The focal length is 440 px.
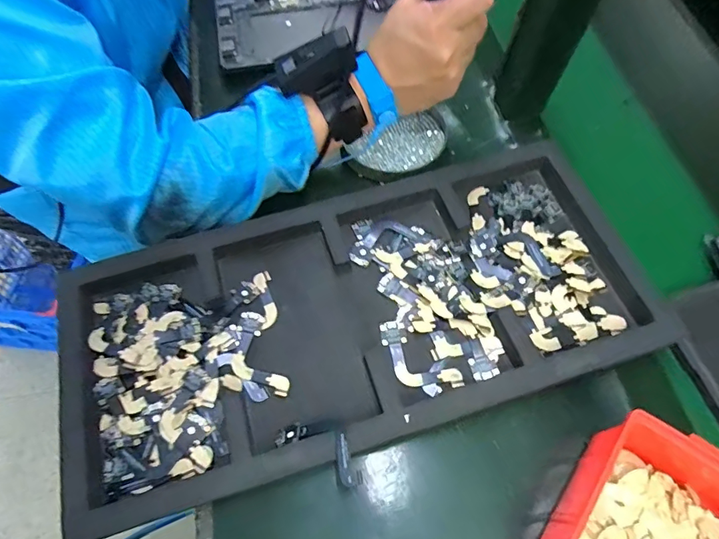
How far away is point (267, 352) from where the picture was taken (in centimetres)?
36.8

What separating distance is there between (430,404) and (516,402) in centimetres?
8.1

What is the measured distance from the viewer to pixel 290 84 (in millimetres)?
386

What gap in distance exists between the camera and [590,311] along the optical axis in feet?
1.267

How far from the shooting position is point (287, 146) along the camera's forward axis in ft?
1.291

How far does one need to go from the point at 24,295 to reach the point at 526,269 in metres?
1.278

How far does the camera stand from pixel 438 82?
0.396 m

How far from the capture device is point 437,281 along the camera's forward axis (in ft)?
1.302

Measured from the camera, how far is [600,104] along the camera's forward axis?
1.714 ft

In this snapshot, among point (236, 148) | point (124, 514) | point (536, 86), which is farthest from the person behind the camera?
point (536, 86)

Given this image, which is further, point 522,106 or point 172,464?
point 522,106

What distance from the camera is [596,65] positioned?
1.643 ft

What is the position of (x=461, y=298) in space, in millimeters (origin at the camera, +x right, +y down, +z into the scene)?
(89, 26, 387)

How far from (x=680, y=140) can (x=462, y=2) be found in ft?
1.364

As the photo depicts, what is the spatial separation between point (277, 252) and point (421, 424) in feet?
0.684

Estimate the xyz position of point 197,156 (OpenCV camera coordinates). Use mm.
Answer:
(-141, -98, 380)

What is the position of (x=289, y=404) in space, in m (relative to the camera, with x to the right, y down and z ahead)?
(-0.056, 0.108, 0.346)

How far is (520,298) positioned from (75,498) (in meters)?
0.371

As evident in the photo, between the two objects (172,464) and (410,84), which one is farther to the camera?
(410,84)

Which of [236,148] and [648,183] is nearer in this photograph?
[236,148]

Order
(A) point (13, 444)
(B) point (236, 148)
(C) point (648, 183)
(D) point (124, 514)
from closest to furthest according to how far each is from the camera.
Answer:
(D) point (124, 514)
(B) point (236, 148)
(C) point (648, 183)
(A) point (13, 444)

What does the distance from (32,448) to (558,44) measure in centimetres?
123.5

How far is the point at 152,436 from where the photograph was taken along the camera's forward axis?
1.079ft
